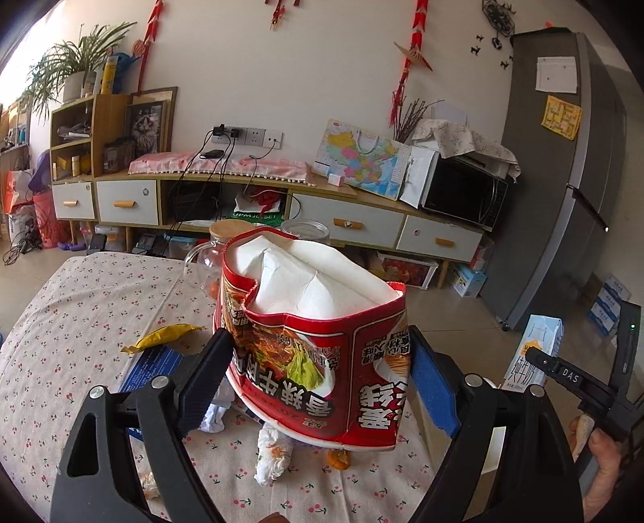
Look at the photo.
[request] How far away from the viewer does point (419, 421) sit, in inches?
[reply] Roughly 13.1in from the viewpoint.
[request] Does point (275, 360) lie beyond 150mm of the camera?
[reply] no
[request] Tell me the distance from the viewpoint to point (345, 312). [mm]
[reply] About 87mm from the camera.
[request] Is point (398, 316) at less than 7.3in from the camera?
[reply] yes
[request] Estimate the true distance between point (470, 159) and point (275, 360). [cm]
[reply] Around 116.8cm, point to point.
